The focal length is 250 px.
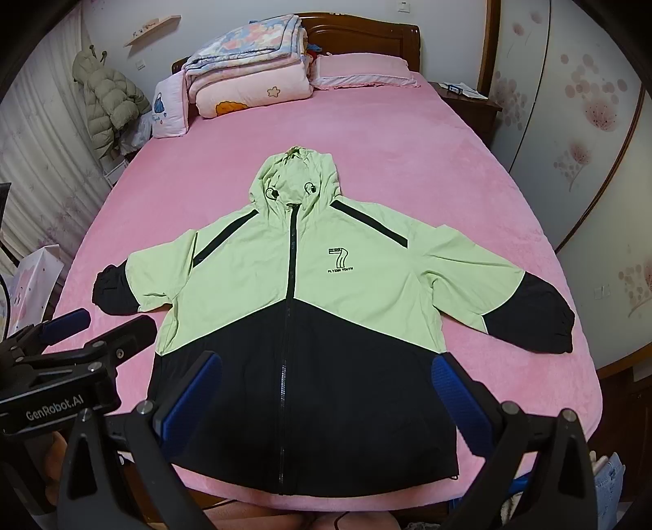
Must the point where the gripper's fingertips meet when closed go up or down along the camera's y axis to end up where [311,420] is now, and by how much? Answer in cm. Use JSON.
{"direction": "down", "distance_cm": 17.5}

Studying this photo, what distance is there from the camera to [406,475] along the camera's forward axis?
0.28 metres

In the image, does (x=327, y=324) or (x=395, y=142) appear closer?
(x=327, y=324)

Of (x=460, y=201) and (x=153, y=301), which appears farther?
(x=460, y=201)

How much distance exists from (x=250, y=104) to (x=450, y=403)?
139.8cm

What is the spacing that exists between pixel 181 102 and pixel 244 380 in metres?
1.36

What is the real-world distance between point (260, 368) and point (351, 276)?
241 millimetres

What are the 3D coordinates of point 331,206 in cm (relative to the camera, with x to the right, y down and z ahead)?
(0.6, -17.5, 56.2)

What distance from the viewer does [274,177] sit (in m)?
0.63

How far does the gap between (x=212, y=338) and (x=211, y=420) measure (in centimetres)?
15.0

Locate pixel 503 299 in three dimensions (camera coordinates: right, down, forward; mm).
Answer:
(353, 37, 414)

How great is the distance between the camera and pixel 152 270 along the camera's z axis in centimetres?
52.2

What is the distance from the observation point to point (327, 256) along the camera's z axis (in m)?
0.51

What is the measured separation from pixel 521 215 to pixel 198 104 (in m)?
1.52

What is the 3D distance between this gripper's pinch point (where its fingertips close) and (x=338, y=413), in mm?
266

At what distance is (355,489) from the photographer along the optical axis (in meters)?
0.27

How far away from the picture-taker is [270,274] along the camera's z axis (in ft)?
1.66

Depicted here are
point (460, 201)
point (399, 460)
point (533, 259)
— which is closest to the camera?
point (399, 460)

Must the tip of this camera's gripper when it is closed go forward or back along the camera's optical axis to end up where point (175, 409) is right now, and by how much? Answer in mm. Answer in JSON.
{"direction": "back", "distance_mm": 60}

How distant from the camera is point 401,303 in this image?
1.436 ft

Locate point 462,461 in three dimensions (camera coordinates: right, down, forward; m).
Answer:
(0.215, 0.288, 0.277)

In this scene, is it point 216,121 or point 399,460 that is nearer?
point 399,460

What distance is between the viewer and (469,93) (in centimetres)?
111.1

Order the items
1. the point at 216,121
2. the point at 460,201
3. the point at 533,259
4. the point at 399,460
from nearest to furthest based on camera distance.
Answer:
1. the point at 399,460
2. the point at 533,259
3. the point at 460,201
4. the point at 216,121

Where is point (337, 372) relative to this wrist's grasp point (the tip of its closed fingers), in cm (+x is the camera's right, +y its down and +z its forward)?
(1.3, 10.9, 24.7)

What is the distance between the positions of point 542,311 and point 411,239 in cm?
33.9

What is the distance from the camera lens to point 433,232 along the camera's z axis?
1.677 feet
